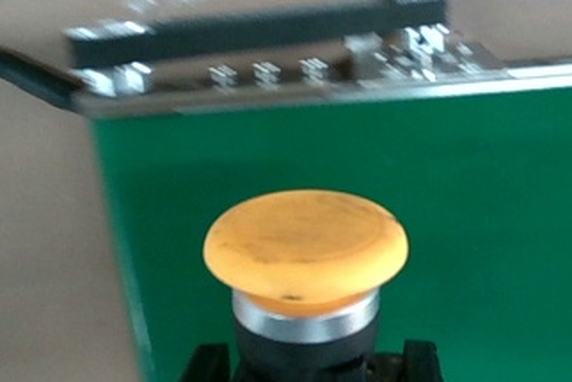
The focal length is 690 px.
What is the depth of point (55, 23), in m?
0.27
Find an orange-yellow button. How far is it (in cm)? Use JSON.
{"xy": [304, 254], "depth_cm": 12.7}
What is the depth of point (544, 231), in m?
0.22
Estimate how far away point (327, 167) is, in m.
0.22
